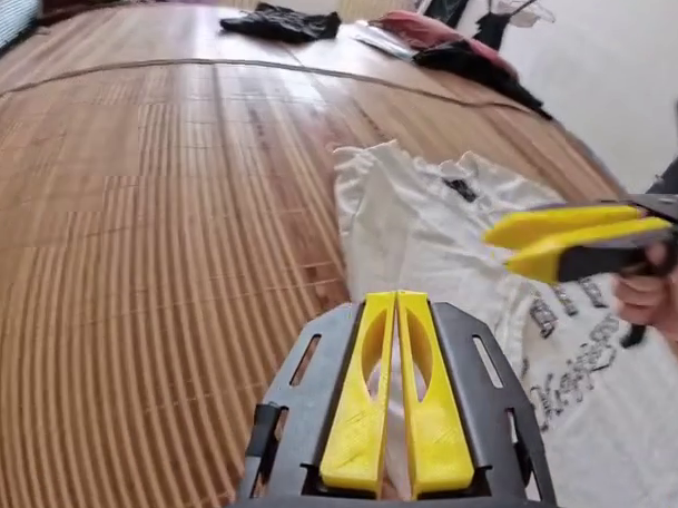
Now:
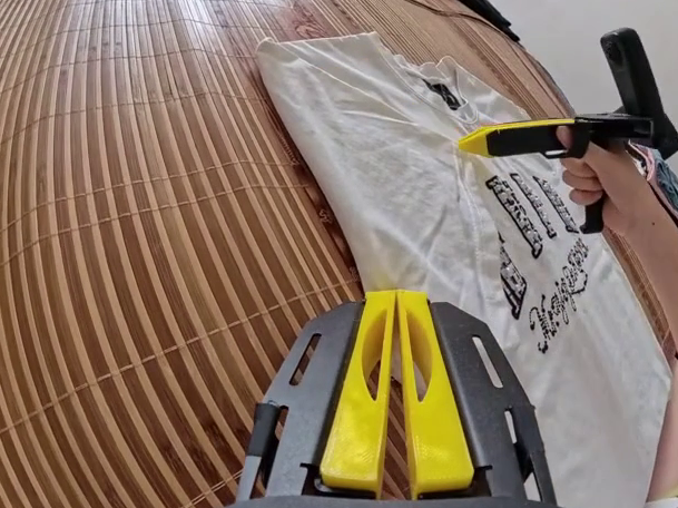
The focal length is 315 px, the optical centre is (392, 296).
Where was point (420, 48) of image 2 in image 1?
[443, 146]
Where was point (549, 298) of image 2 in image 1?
[558, 376]
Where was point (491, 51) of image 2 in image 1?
[521, 136]
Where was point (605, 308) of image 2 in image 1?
[636, 382]
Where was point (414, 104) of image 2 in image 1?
[427, 203]
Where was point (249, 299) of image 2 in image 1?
[258, 366]
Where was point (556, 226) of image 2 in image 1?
[579, 303]
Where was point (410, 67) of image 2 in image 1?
[428, 168]
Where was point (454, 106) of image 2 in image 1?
[471, 199]
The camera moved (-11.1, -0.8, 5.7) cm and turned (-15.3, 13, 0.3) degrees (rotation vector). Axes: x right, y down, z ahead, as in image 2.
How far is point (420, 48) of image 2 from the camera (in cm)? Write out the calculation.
In image 1: (443, 146)
Lens distortion: too large to triangulate
Estimated depth ≈ 70.5 cm
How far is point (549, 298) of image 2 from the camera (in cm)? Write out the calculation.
In image 1: (558, 376)
Lens distortion: too large to triangulate
Estimated depth ≈ 53.5 cm
